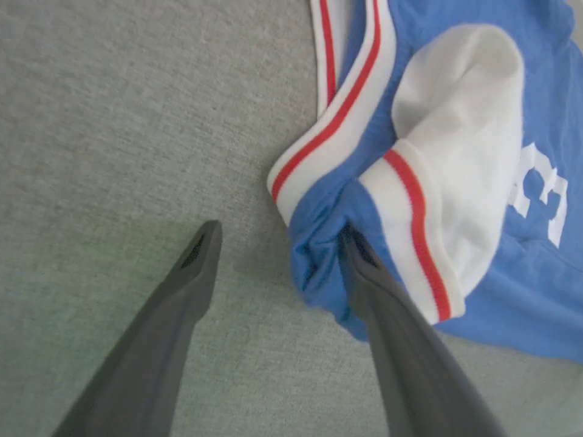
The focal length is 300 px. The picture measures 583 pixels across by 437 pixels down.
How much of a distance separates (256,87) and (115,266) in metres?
0.081

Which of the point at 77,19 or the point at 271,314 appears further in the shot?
the point at 271,314

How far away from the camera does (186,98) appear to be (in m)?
0.098

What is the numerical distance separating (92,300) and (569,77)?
33.1 cm

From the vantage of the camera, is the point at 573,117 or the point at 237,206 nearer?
the point at 237,206

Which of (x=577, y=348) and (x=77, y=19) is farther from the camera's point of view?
(x=577, y=348)

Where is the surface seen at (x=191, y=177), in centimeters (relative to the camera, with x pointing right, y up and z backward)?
(-3.6, 1.5, -10.2)

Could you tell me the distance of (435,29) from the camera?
14.3 cm

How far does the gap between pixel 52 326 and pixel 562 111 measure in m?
0.329

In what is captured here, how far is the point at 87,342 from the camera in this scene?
0.312 ft

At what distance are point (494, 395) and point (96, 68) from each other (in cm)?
31.0

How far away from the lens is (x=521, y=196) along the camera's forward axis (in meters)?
0.204

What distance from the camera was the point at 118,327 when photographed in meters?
0.099

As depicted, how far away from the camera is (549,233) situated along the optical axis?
9.01 inches

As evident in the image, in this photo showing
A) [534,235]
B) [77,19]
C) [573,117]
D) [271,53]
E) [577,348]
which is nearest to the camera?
[77,19]

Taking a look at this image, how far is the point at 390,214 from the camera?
100mm

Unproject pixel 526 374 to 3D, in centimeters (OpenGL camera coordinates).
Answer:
(19.0, -12.7, -25.0)

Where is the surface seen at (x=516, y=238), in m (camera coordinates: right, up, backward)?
(0.148, -0.013, -0.205)

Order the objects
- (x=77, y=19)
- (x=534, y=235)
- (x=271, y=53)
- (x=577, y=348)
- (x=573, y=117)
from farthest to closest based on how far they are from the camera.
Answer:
(x=577, y=348) → (x=573, y=117) → (x=534, y=235) → (x=271, y=53) → (x=77, y=19)

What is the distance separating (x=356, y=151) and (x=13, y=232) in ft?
0.391

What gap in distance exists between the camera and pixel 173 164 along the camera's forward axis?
99mm

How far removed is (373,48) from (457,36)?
0.106ft

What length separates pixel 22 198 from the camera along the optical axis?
0.080 metres
